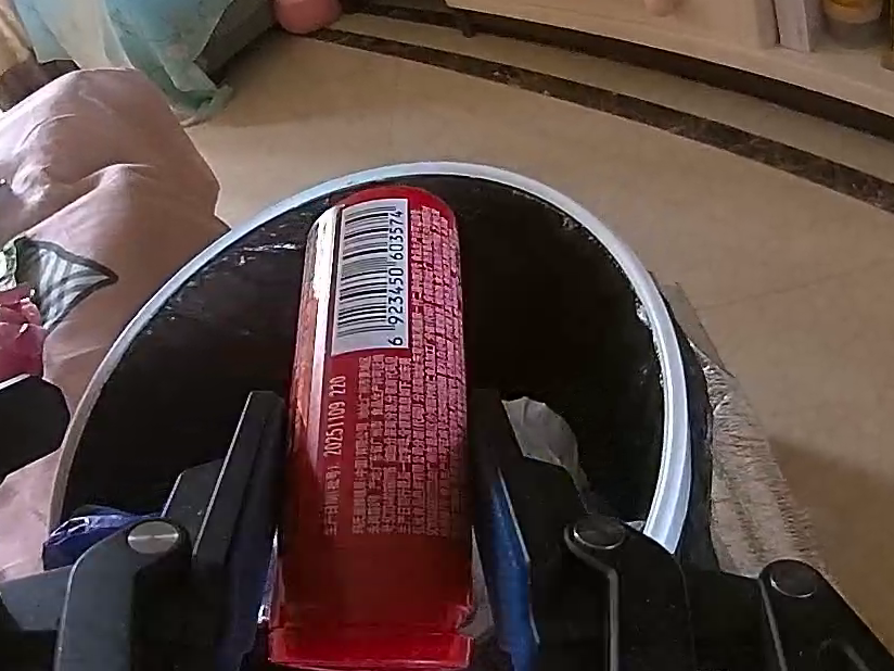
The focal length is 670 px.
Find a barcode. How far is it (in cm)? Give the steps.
Position in the image: (368, 313)
Edge pixels: (335, 276), (408, 276)
Apparent size = 408 - 335 = 73 px
Actual size ≈ 1.3 cm
Distance = focal length × actual size / apparent size = 670 × 1.3 / 73 = 11.9 cm
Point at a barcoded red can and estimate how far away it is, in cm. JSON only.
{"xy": [374, 586], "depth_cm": 8.7}
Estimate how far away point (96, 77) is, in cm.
64.6
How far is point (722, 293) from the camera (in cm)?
68.8
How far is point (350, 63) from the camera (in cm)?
145.8
